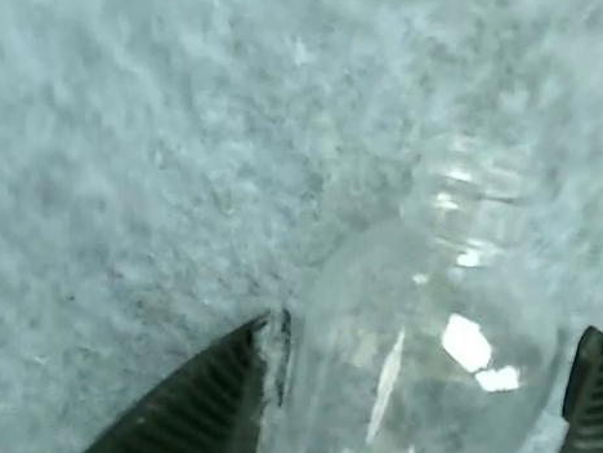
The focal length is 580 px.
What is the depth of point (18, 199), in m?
0.11
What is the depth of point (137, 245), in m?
0.11
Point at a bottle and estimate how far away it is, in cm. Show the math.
Location: (427, 350)
Opposite edges: (303, 318), (554, 378)
Apparent size = sqrt((554 - 303)^2 + (378 - 318)^2) = 258 px
Real size: about 5.1 cm
Depth = focal length * real size / apparent size = 580 * 5.1 / 258 = 11.5 cm
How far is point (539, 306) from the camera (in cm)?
11.1
